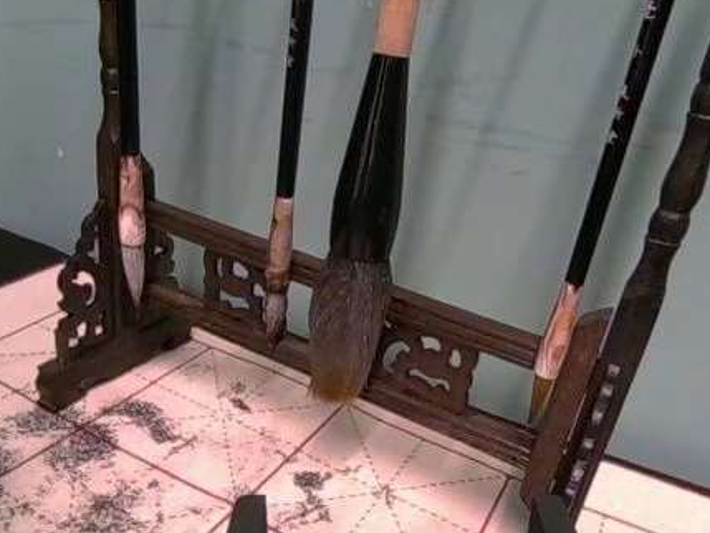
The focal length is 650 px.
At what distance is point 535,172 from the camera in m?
0.332

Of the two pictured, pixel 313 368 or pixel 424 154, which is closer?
pixel 313 368

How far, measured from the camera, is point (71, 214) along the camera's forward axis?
0.491m

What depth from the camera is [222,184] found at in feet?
1.418

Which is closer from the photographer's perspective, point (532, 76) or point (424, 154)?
point (532, 76)

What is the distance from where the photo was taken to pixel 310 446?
331 millimetres

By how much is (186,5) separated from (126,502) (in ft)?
0.940

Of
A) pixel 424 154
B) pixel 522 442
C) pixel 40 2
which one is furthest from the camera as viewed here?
pixel 40 2

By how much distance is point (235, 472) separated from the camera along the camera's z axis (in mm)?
308

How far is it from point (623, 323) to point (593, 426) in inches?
1.51

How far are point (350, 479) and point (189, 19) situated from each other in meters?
0.286

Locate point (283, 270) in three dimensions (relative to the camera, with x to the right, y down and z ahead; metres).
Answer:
(-0.031, 0.002, 0.282)

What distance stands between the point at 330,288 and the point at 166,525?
128mm

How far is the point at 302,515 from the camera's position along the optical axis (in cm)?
28.8

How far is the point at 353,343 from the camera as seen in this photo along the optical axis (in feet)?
0.831

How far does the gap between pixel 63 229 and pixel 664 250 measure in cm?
43.1

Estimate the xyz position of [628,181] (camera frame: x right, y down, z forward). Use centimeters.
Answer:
(13.2, -4.1, 31.4)

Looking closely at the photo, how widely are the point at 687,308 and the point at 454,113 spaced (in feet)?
0.504

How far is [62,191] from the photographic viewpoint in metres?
0.487

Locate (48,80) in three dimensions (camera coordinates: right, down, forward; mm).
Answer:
(-206, -125, 450)

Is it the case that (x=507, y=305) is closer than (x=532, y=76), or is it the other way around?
(x=532, y=76)

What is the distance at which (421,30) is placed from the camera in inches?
13.27

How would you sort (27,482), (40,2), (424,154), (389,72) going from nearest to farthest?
1. (389,72)
2. (27,482)
3. (424,154)
4. (40,2)
